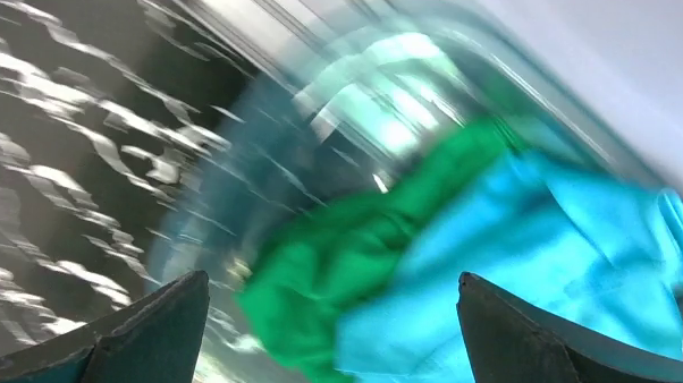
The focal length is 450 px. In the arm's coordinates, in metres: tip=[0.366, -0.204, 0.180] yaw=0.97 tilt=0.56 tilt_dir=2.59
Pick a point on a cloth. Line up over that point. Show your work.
Cloth: at (593, 248)
Where the gripper would land: (338, 180)
Error right in the image ≈ 0.157 m
Error up in the image ≈ -0.033 m
Image right, in the arm's axes = (cos(yaw), sin(yaw)) = (cos(0.97), sin(0.97)) = (0.565, 0.825)
Image up, in the arm's axes = (-sin(yaw), cos(yaw)) = (-0.825, 0.565)
Move = error right * image right + error up * image up = 0.157 * (0.565, 0.825) + (-0.033) * (-0.825, 0.565) = (0.116, 0.111) m
New position = tip + move = (0.366, -0.204) + (0.116, 0.111) = (0.482, -0.093) m
Length of the move = sqrt(0.116^2 + 0.111^2) = 0.161 m
Lined up already (within 0.02 m)? 0.161 >= 0.02, so no
